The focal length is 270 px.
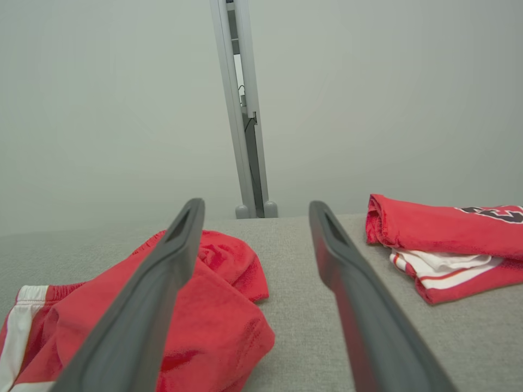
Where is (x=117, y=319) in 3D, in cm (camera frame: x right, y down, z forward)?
(-3.1, 2.7, 5.5)

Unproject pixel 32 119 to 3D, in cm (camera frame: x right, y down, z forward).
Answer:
(-67.3, -22.6, 77.4)

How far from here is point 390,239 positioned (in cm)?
29.6

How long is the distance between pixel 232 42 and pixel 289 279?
60.9 centimetres

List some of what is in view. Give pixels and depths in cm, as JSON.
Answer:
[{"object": "garment", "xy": [218, 311], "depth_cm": 17.3}, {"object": "jersey", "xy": [462, 245], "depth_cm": 27.1}]

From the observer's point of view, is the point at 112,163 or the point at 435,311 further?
the point at 112,163

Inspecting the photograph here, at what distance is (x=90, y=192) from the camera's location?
84.9 centimetres

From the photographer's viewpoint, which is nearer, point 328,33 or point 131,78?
point 328,33

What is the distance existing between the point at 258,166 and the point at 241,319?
64.8cm

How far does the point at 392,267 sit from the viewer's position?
11.43 inches

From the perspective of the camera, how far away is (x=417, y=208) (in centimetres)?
36.3

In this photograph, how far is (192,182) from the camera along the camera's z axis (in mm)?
800

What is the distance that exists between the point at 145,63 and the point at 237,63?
0.23 metres

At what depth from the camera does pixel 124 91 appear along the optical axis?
0.72 metres

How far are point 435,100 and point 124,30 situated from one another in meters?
0.78

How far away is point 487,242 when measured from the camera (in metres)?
0.27

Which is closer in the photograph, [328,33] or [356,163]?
[328,33]

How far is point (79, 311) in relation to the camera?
0.18 metres
